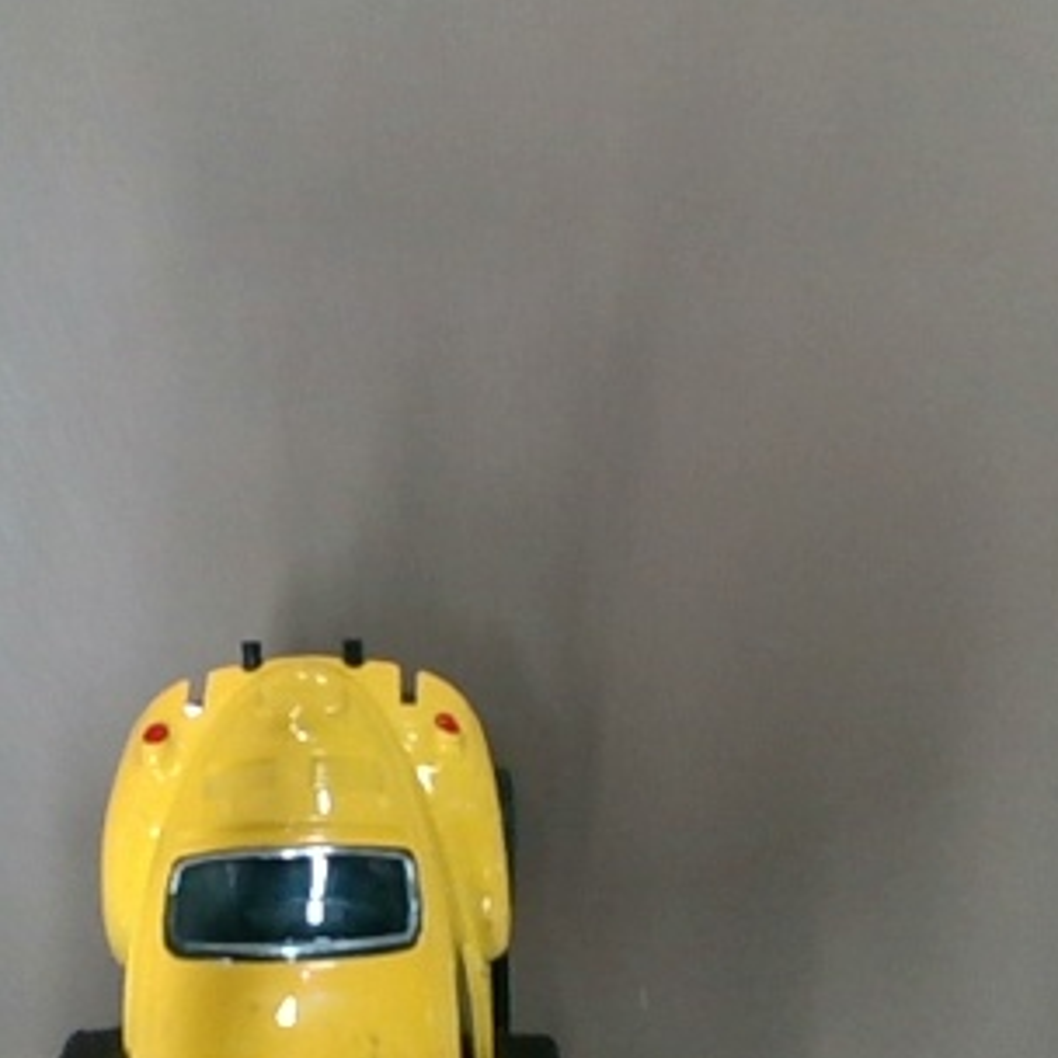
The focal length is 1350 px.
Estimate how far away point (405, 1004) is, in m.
0.140
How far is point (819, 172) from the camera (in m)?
0.217
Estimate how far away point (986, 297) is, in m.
0.221
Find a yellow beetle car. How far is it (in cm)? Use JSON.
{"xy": [308, 913], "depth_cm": 14.0}
